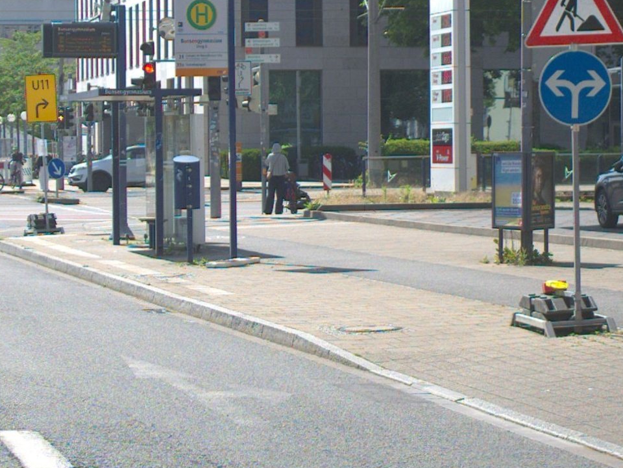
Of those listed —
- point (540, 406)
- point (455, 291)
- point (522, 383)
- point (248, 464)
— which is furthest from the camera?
point (455, 291)

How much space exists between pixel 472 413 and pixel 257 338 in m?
5.89

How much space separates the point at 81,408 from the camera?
13.8 metres

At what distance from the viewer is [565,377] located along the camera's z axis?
15421 millimetres

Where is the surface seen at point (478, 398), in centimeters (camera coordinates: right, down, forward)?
(109, 107, 1465)

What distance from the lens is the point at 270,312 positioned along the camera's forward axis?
21.0 m

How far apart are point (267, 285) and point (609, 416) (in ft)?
38.8

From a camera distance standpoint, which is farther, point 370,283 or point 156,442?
point 370,283

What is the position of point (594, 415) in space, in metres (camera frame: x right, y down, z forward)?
(1.70, 1.08, 13.48)

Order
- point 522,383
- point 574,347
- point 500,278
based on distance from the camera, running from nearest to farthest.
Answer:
1. point 522,383
2. point 574,347
3. point 500,278

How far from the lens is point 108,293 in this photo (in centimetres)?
2608

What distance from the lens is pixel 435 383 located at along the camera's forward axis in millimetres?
15627

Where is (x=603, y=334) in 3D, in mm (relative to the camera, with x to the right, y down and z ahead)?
(2315, 790, 17786)

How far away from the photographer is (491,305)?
21.0 metres

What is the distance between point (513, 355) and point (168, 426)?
457 centimetres

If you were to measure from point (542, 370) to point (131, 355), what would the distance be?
355cm

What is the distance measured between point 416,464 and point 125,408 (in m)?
2.82

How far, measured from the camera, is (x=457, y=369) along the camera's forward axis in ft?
53.5

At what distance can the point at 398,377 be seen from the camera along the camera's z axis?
52.8 ft

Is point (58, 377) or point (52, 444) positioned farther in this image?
point (58, 377)

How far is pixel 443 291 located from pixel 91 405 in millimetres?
9561

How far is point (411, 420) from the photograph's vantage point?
13484mm

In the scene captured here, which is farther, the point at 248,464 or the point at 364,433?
the point at 364,433
